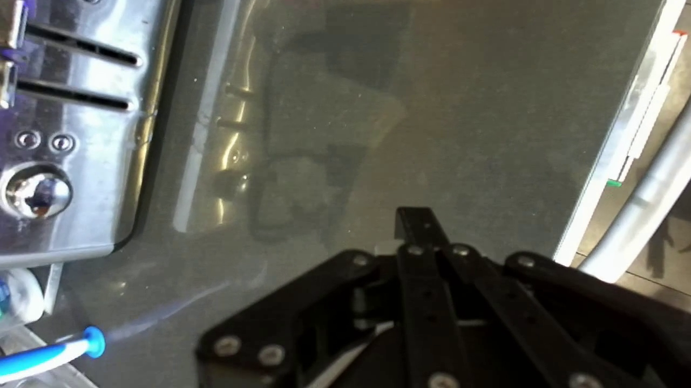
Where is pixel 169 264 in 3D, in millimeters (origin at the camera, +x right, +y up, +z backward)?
(-156, -62, -350)

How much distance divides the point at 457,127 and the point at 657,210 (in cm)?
16.0

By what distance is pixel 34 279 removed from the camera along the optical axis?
43.1 centimetres

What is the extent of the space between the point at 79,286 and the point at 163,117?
207 mm

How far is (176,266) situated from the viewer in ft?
1.137

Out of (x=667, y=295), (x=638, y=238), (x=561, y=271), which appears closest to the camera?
(x=561, y=271)

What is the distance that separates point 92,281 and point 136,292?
64mm

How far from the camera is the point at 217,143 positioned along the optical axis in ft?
1.061

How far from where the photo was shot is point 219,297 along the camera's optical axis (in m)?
0.328

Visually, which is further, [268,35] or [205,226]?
[205,226]

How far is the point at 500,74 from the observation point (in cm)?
23.4

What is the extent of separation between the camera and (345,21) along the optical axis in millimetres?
275

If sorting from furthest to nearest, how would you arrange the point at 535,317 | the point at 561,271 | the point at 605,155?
the point at 605,155
the point at 561,271
the point at 535,317

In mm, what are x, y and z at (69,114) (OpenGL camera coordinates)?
(-185, 53, -265)

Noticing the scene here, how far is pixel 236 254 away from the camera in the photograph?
12.57 inches

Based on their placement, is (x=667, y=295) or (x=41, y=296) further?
(x=667, y=295)

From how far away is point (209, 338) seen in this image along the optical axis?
8.8 cm

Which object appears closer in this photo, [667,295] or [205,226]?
[205,226]

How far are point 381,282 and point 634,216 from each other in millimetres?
252

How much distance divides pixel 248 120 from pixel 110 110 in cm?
9.6

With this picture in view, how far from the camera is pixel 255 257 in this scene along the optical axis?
0.311 meters

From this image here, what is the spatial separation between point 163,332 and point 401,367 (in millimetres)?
337

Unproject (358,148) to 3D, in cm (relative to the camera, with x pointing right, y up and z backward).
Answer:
(0.9, 3.2, -27.3)
